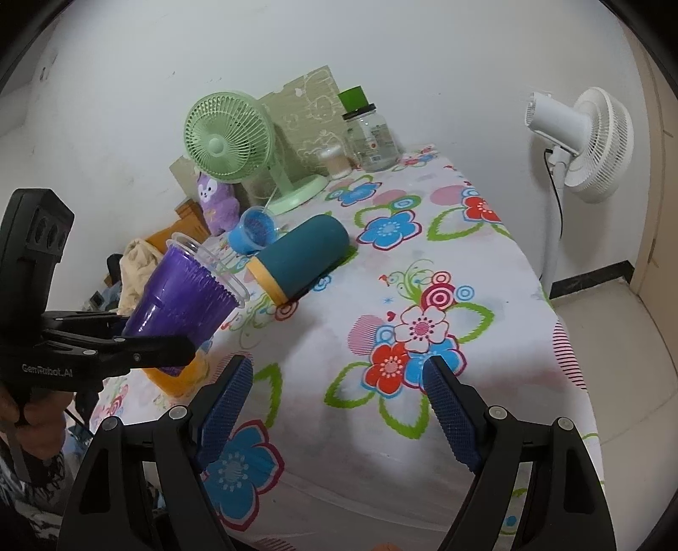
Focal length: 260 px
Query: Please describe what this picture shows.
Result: Two black grippers, one of them holding a purple cup, are seen at a table with a floral tablecloth, on which there are a green fan, a clear jar and other items.
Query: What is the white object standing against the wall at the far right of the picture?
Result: A white electric fan.
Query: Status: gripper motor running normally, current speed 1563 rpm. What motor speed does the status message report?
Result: The reported motor speed is 1563 rpm.
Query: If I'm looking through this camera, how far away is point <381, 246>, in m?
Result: 0.286
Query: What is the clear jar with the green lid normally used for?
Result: It is normally used for storing food, drink or other small items.
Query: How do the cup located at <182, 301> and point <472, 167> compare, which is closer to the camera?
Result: cup located at <182, 301>
